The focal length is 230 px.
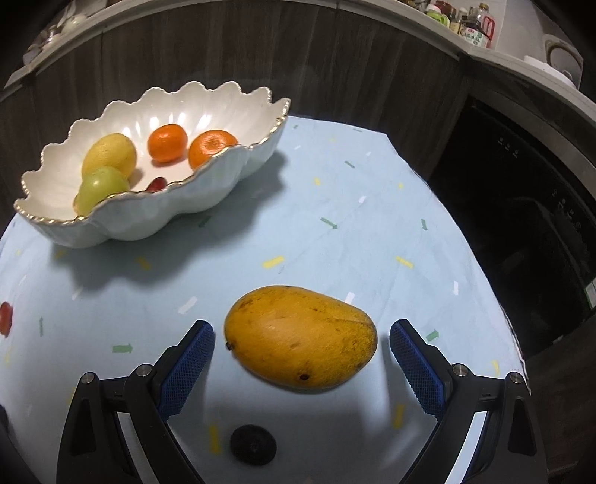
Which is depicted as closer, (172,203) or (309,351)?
(309,351)

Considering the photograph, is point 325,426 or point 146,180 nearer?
point 325,426

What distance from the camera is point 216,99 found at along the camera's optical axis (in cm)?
23.6

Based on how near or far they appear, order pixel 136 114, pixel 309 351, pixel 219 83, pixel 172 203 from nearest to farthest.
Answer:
pixel 309 351
pixel 172 203
pixel 136 114
pixel 219 83

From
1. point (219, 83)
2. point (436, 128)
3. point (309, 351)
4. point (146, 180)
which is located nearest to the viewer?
point (309, 351)

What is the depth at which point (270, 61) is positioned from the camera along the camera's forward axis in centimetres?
38.1

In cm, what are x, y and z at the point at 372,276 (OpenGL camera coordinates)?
(4.9, -1.4, -15.3)

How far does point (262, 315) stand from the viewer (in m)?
0.093

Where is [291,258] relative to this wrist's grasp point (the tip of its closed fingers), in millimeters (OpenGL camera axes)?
(-8, 35, -25)

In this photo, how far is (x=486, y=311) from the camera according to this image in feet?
0.464

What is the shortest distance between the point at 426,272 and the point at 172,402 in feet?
0.589

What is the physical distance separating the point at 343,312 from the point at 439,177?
2.212 feet

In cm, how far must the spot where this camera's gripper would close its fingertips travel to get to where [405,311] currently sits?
6.8

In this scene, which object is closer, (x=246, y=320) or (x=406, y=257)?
(x=246, y=320)

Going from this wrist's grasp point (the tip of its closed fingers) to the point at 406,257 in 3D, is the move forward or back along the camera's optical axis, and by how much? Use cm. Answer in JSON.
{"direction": "forward", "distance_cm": 3.8}

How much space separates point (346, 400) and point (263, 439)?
0.047m

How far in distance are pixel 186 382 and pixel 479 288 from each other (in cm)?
22.0

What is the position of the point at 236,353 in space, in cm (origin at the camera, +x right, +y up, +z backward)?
(-2.9, -4.3, -9.2)

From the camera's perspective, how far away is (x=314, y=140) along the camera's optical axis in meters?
0.282

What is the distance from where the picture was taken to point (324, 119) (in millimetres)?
517

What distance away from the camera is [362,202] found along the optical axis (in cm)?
20.5

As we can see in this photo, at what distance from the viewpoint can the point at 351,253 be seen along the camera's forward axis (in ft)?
0.537

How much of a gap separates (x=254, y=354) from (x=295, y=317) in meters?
0.023

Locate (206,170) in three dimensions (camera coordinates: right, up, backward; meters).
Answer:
(-0.048, 0.043, -0.103)

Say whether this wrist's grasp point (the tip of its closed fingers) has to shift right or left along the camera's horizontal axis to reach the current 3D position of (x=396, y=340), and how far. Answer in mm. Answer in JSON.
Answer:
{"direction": "right", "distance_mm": 47}

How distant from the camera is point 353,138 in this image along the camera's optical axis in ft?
0.984

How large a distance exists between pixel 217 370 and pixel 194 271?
0.064 metres
